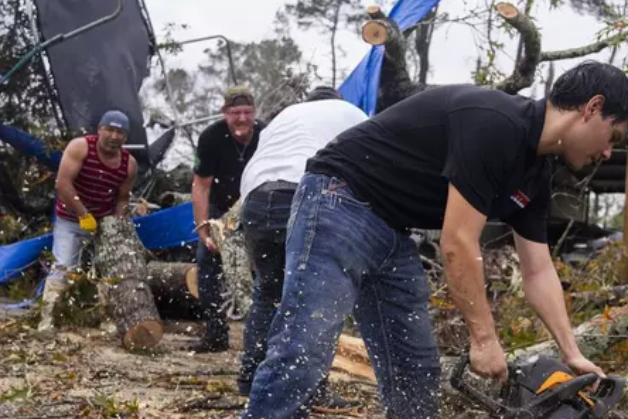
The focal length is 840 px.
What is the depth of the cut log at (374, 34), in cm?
567.2
